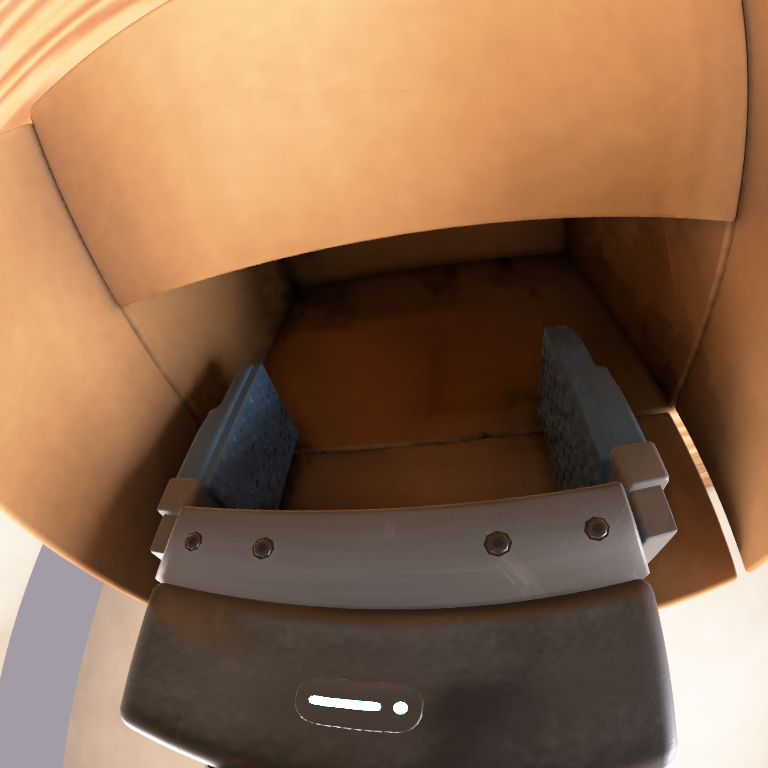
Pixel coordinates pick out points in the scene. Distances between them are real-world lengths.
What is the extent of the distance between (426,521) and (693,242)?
0.12 m

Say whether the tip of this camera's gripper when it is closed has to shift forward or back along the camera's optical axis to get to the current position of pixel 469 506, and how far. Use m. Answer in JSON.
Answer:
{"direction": "back", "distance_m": 0.067}

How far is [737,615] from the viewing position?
48.96 inches

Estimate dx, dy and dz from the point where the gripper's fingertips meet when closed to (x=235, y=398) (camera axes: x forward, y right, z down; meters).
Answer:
(-0.017, -0.055, 0.004)

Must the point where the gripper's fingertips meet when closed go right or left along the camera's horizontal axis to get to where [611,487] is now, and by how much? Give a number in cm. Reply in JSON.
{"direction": "right", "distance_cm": 3.4}

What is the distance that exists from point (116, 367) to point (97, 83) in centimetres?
8.5

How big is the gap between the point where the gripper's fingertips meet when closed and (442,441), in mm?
27

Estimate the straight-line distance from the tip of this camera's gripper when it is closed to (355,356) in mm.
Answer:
63

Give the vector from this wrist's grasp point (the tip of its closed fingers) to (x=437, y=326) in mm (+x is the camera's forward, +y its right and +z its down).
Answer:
(62, 20, -31)

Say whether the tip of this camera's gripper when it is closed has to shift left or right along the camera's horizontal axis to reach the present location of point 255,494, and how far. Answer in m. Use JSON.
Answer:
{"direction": "left", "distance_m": 0.049}

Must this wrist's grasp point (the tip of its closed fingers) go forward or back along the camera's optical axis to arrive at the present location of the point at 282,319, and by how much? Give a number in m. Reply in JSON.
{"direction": "forward", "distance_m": 0.101}

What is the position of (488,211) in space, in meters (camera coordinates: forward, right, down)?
(0.078, 0.024, -0.040)

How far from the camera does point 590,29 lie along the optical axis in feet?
0.14

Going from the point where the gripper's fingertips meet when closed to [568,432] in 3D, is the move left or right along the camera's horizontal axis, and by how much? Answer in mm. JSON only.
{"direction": "right", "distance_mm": 43}

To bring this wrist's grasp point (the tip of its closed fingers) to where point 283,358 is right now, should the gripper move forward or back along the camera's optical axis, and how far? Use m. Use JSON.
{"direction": "forward", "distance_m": 0.069}

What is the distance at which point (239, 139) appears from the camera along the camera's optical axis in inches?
2.65

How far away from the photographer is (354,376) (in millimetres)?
177

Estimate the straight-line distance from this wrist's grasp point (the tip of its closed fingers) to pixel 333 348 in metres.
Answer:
0.08

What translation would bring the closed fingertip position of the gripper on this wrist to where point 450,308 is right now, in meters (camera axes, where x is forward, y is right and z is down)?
(0.072, 0.029, -0.043)

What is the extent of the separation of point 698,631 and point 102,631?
4.22 metres
